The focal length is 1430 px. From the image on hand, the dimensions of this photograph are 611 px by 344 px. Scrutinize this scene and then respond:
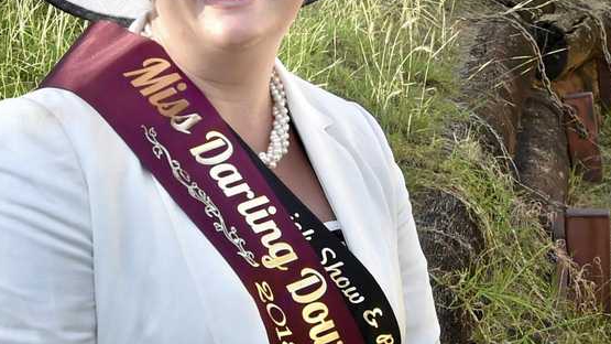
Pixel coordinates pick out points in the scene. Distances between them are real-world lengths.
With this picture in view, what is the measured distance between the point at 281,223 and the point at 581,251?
3.20 metres

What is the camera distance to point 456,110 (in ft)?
16.9

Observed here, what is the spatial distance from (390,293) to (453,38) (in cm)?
365

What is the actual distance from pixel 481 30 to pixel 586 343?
188 cm

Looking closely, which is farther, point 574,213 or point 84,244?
point 574,213

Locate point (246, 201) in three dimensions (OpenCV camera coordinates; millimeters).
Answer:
(-83, 41, 2007)

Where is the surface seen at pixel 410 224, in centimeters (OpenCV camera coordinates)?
(17, 9, 237)

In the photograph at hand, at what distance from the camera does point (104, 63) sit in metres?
2.02

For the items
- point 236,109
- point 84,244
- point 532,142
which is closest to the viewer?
point 84,244

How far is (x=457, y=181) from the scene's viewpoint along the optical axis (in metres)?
4.54

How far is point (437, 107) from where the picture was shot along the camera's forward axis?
16.8 feet

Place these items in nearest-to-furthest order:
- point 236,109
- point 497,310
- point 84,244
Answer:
point 84,244 < point 236,109 < point 497,310

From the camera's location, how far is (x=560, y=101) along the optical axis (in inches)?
256

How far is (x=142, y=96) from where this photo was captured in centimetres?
201

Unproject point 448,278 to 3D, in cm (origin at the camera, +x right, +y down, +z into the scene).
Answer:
(41, 30, 407)

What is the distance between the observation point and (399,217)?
2357mm

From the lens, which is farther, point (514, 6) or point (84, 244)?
point (514, 6)

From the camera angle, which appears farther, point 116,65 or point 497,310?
point 497,310

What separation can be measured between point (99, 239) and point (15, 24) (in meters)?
2.86

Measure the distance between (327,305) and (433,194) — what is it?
7.87 ft

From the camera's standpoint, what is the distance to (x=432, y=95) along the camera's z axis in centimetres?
527

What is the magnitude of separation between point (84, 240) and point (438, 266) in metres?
2.37

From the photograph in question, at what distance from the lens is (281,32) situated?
2.15 metres
